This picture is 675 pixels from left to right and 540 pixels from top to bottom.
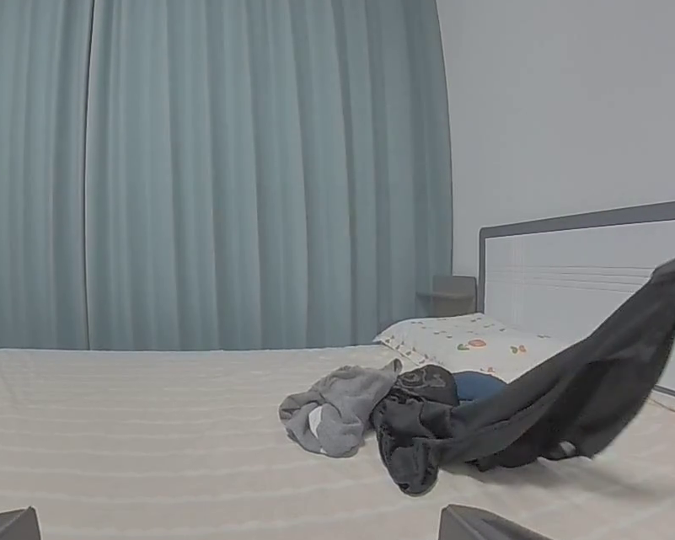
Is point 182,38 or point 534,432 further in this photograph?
point 182,38

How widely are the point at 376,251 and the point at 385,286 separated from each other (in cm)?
17.8

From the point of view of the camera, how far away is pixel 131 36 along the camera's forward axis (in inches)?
69.03

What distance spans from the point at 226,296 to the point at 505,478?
147.4 centimetres

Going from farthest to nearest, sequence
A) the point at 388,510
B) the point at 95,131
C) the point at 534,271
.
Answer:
the point at 95,131 → the point at 534,271 → the point at 388,510

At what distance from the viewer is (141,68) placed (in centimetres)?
176.8

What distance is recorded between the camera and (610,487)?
21.82 inches

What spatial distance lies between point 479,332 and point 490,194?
67.8 centimetres

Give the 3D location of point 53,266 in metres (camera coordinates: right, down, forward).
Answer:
(-1.250, -0.031, 1.672)

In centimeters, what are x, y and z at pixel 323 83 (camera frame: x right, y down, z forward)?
(-4.4, -86.1, 196.5)

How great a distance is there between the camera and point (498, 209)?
5.712 feet

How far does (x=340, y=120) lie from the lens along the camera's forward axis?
1.983 m

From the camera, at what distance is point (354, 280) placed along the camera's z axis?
2015mm

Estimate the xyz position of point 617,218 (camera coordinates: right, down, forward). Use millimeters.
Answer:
(757, -143, 1114)

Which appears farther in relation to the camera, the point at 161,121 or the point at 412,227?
the point at 412,227

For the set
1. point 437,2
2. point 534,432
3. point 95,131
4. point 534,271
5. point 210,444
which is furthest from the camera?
point 437,2

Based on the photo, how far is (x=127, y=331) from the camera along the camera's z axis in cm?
176.0

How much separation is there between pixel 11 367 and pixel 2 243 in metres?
0.839

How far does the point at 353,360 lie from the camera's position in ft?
4.710

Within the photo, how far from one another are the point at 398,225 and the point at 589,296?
1.003 metres

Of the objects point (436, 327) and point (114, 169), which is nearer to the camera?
point (436, 327)

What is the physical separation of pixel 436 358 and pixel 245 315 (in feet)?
3.072

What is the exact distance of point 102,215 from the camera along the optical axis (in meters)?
1.731
